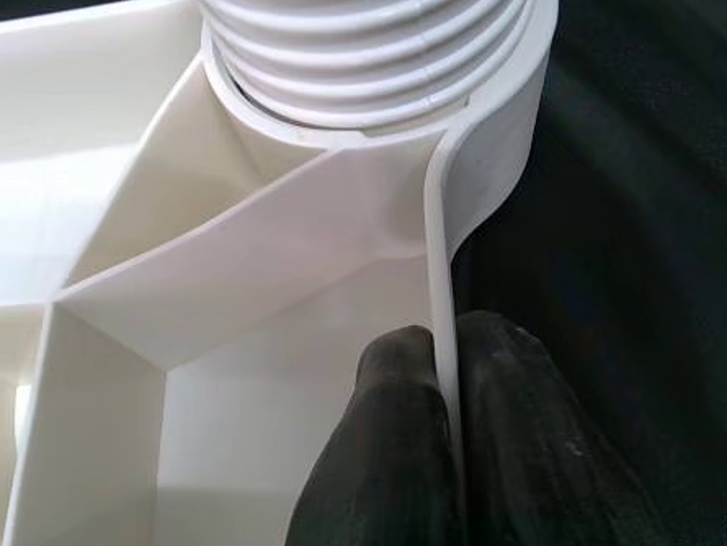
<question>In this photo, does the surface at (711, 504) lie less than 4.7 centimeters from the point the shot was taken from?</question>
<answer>no</answer>
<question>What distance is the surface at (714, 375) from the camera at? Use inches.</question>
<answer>It's 4.8 inches away.</answer>
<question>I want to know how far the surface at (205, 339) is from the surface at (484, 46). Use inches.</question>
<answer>Somewhere around 3.4 inches.</answer>
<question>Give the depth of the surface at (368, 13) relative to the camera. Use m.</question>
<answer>About 0.087 meters from the camera.</answer>
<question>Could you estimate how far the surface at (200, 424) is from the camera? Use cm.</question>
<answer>14.3 centimeters.</answer>
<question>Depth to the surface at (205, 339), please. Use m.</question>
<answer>That's 0.147 meters.</answer>
